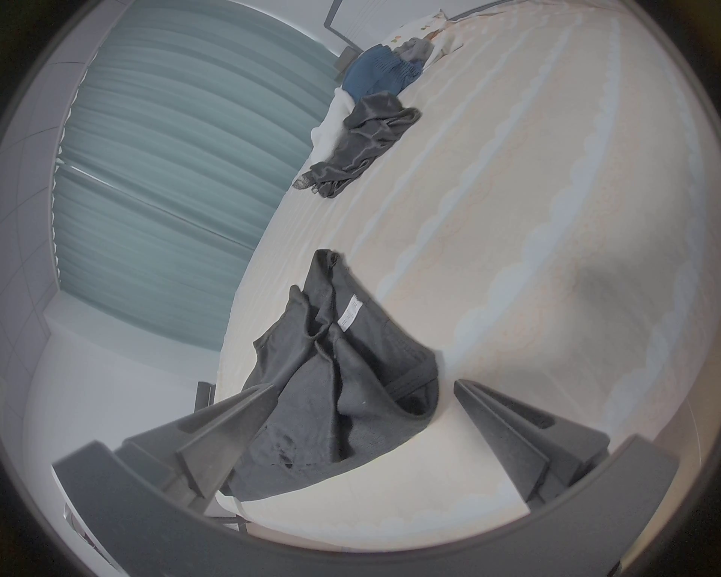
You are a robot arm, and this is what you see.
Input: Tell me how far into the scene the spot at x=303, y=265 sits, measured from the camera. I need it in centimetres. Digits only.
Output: 32.7
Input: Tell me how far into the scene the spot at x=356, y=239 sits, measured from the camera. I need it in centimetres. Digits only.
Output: 22.1
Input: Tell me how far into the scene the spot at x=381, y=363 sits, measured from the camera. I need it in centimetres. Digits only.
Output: 12.7
